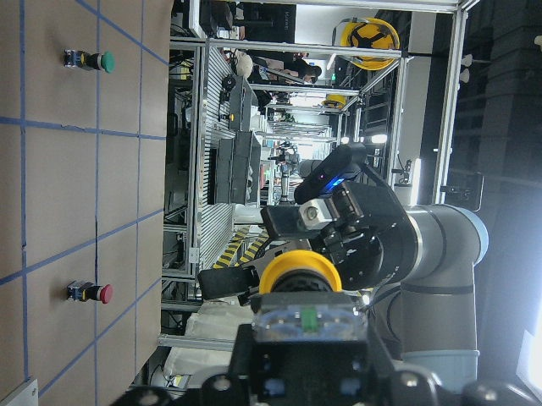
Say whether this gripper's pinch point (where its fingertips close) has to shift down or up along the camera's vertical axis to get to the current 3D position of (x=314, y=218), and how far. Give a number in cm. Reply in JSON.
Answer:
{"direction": "up", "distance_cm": 5.0}

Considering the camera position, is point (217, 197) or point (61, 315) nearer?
point (61, 315)

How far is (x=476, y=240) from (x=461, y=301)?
0.210ft

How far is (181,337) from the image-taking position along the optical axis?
1.442 meters

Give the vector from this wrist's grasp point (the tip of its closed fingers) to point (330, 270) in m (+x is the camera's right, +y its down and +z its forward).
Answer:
(0.014, -0.027, 0.020)

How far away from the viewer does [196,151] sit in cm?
193.7

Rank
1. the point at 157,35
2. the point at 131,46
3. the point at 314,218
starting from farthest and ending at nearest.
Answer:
the point at 157,35 > the point at 131,46 > the point at 314,218

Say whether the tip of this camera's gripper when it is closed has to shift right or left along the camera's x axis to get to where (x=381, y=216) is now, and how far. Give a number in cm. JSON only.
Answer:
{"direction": "right", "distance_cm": 5.6}

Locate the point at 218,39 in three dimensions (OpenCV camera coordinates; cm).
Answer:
(-26.3, -79.9, 189.6)

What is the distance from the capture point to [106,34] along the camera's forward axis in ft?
2.790

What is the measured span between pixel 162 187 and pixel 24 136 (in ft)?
2.298

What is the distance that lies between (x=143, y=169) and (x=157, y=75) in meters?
0.298

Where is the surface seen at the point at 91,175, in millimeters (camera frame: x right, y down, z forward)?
(-387, -62, 835)

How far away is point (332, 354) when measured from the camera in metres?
0.119

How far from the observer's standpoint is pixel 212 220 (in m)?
2.362

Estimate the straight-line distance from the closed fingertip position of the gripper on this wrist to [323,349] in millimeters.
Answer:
43

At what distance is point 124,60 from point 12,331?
0.645m

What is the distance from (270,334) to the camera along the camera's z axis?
12.3 cm

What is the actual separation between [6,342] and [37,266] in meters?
0.127

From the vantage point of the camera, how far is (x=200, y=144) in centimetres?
194.0

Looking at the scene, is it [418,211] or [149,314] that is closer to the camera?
[418,211]

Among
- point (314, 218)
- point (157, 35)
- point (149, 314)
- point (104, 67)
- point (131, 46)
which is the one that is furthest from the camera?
point (149, 314)

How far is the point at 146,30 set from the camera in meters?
1.069

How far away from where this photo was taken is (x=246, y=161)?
7.429 feet

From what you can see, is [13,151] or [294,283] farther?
[13,151]

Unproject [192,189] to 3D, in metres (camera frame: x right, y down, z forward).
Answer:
(-0.402, -0.078, 1.956)

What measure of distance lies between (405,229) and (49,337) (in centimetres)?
70.3
